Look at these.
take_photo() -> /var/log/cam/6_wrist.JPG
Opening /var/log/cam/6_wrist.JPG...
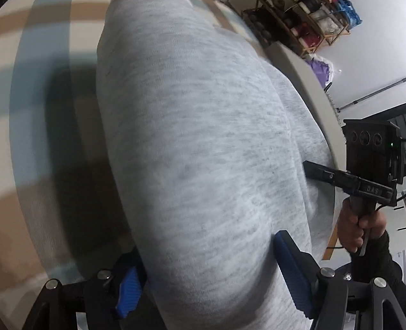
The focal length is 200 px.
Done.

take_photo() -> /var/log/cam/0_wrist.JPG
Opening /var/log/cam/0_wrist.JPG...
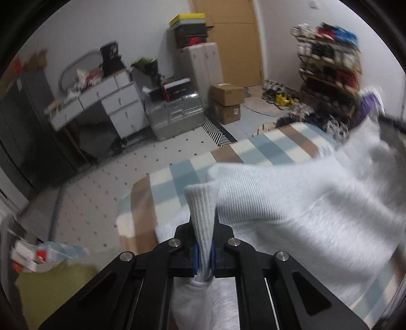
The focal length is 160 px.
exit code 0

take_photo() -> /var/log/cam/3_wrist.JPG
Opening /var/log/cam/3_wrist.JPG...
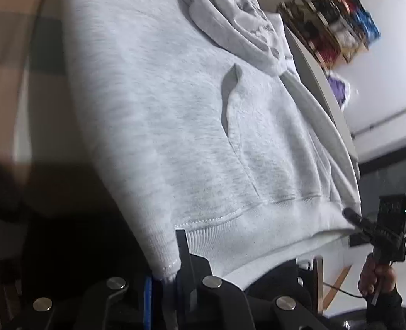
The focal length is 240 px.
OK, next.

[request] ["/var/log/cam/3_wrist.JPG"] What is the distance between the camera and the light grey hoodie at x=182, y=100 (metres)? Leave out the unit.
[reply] 0.178
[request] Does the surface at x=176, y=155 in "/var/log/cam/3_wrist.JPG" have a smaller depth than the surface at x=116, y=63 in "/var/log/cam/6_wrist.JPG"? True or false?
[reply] false
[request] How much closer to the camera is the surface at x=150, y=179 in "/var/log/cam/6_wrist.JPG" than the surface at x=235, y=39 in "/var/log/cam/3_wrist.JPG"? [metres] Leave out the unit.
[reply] 0.175
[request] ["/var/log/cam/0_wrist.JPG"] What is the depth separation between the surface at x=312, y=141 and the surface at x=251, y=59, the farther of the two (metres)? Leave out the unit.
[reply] 1.321
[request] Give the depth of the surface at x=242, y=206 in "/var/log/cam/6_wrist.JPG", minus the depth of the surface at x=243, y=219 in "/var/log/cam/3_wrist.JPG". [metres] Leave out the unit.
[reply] -0.082
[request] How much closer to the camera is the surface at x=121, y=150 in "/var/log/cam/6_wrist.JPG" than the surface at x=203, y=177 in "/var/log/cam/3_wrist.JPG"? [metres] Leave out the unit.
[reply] 0.078
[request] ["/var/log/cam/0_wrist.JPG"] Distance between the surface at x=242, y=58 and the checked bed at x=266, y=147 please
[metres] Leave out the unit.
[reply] 1.998
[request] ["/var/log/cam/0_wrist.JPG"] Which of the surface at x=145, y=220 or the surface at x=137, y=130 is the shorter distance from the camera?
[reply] surface at x=145, y=220
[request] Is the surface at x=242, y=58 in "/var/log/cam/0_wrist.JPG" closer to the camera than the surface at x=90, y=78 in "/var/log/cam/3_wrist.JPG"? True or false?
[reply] false
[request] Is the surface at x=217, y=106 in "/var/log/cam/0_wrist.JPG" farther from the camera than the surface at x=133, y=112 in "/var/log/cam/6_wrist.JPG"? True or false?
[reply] true
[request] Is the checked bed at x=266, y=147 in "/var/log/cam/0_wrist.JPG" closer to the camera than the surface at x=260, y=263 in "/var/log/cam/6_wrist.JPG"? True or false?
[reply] false
